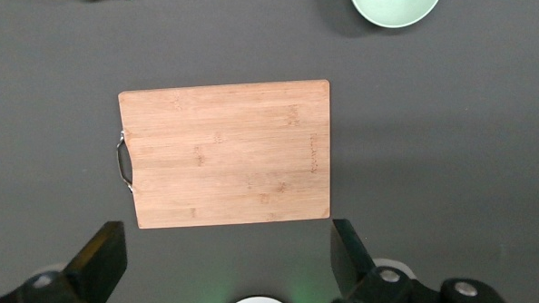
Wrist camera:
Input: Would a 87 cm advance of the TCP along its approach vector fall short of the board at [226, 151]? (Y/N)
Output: N
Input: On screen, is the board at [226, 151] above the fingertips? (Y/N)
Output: Y
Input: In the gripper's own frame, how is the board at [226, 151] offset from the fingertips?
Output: 3.1 cm to the left, 4.2 cm down, 40.6 cm forward
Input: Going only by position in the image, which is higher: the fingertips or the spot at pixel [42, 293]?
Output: the fingertips
